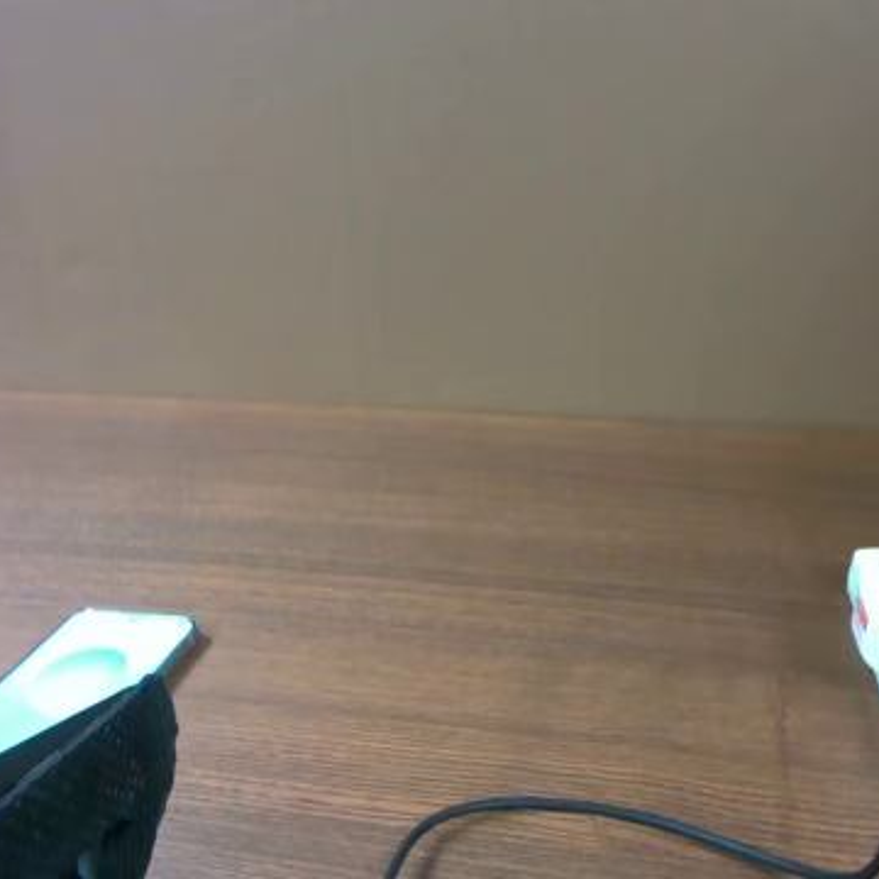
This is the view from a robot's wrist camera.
The axial distance from the jaws to the phone @ (20,709) is 0.188 meters.
The left-right offset of the phone @ (20,709) with respect to the end effector is 0.236 meters left.
